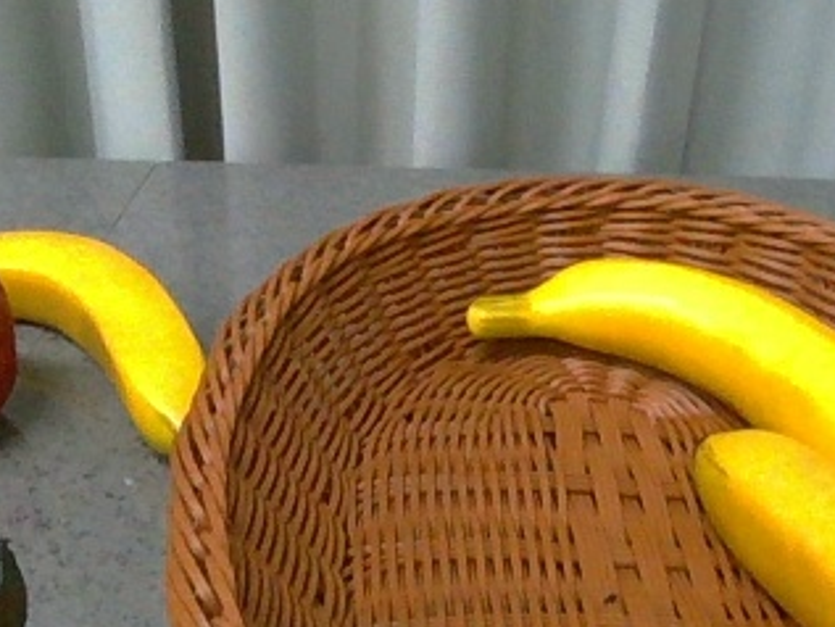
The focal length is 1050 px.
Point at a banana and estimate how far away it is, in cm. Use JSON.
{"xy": [69, 283], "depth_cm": 42.3}
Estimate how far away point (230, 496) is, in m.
0.273
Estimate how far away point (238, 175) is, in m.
0.626
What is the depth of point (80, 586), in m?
0.321
